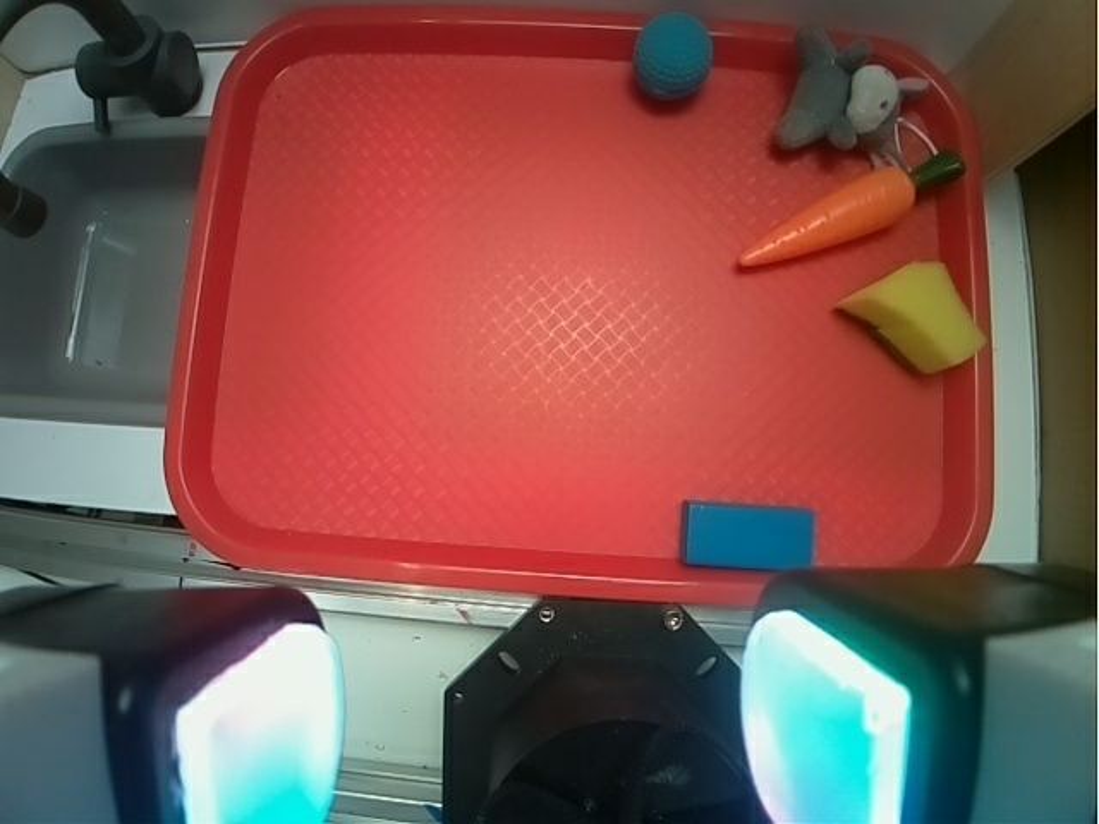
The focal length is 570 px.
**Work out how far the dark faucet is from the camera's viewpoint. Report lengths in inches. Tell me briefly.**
Somewhere near 10.7 in.

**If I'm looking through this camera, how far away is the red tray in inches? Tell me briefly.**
About 10.8 in.

